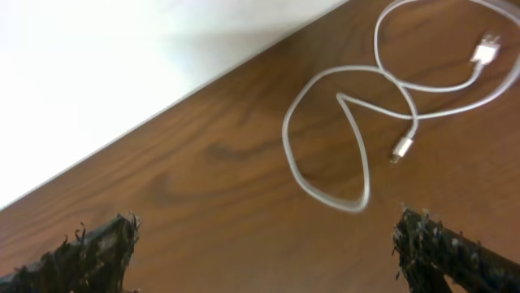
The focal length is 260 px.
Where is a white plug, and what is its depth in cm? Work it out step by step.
Location: (486, 50)
Edges: (478, 45), (496, 53)
Size in pixels = √((496 - 478)² + (53 - 45)²) = 20 px
True size ≈ 1.7 cm
Distance from the camera = focal length · true size / size in pixels = 260 · 1.7 / 20 = 22.1 cm
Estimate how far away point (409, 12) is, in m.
0.266
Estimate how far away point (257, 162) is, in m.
0.268
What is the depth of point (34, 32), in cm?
16.8
